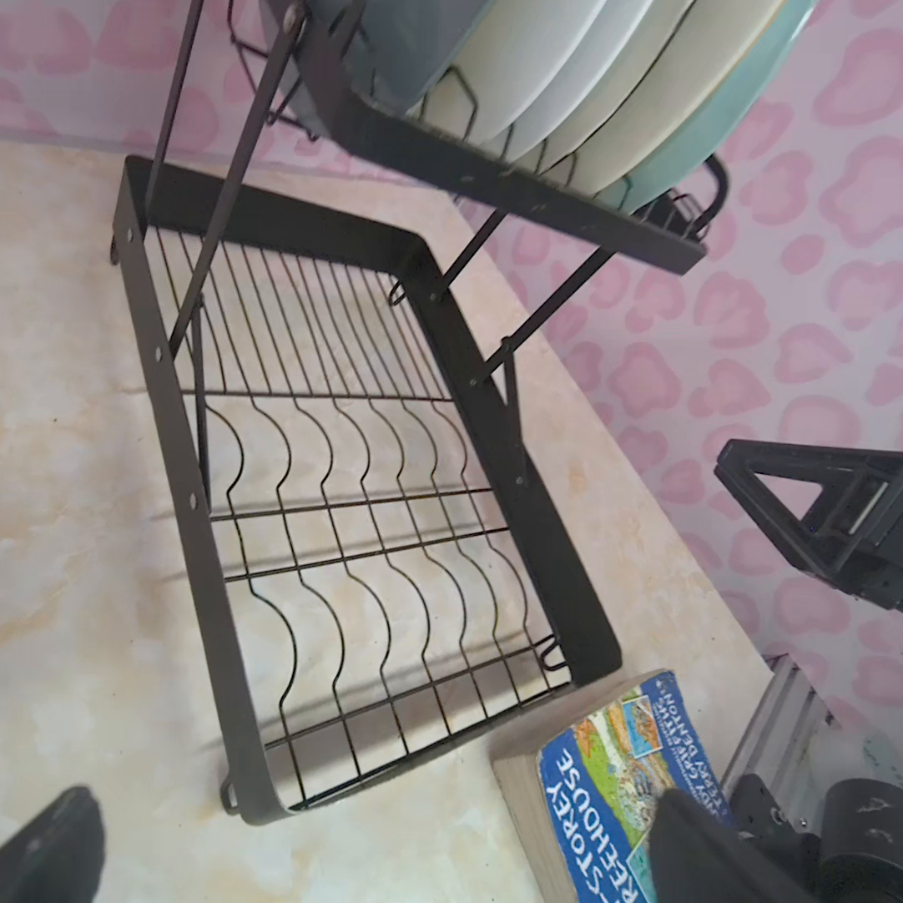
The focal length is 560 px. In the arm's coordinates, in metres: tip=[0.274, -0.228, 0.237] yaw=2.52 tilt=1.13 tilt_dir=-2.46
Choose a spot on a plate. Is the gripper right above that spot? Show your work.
Plate: pixel (694, 140)
Going straight down, the gripper lands at: (121, 881)
Error right in the picture ≈ 0.136 m
Error up in the picture ≈ 0.251 m
Picture right, in the arm's axes = (cos(yaw), sin(yaw)) = (cos(2.52), sin(2.52)) = (-0.813, 0.582)
Picture up, in the arm's axes = (-sin(yaw), cos(yaw)) = (-0.582, -0.813)
Move = error right * picture right + error up * picture up = 0.136 * (-0.813, 0.582) + 0.251 * (-0.582, -0.813) = (-0.257, -0.125) m
New position = tip + move = (0.274, -0.228) + (-0.257, -0.125) = (0.017, -0.353) m
Distance to move = sqrt((-0.257)^2 + (-0.125)^2) = 0.286 m
Lined up (within 0.02 m)? 0.286 >= 0.02, so no
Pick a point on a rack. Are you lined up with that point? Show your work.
Rack: pixel (400, 610)
Going straight down, the gripper lands at: (121, 881)
Error right in the picture ≈ 0.155 m
Error up in the picture ≈ 0.156 m
Picture right, in the arm's axes = (cos(yaw), sin(yaw)) = (cos(2.52), sin(2.52)) = (-0.813, 0.582)
Picture up, in the arm's axes = (-sin(yaw), cos(yaw)) = (-0.582, -0.813)
Move = error right * picture right + error up * picture up = 0.155 * (-0.813, 0.582) + 0.156 * (-0.582, -0.813) = (-0.217, -0.037) m
New position = tip + move = (0.274, -0.228) + (-0.217, -0.037) = (0.057, -0.265) m
Distance to move = sqrt((-0.217)^2 + (-0.037)^2) = 0.220 m
Lined up (within 0.02 m)? 0.220 >= 0.02, so no
